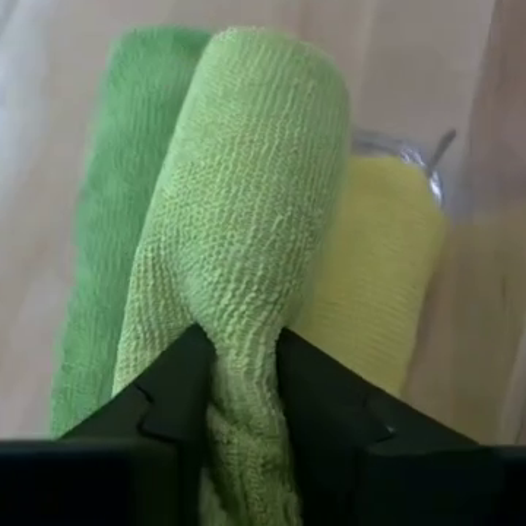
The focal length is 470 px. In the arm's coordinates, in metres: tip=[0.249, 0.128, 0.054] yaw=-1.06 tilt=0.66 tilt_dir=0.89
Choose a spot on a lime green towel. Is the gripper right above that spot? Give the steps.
Lime green towel: at (243, 203)
Going straight down, the gripper lands at: (245, 349)
Error right in the image ≈ 0.004 m
Error up in the image ≈ 0.029 m
Image right, in the arm's axes = (cos(yaw), sin(yaw)) = (cos(-1.06), sin(-1.06)) = (0.489, -0.872)
Image up, in the arm's axes = (-sin(yaw), cos(yaw)) = (0.872, 0.489)
Move = error right × image right + error up × image up = 0.004 × (0.489, -0.872) + 0.029 × (0.872, 0.489) = (0.027, 0.011) m
Target = tip + move = (0.249, 0.128) + (0.027, 0.011) = (0.276, 0.139) m
Length of the move = √(0.027² + 0.011²) = 0.029 m
Lined up (within 0.02 m)? 0.029 ≥ 0.02, so no
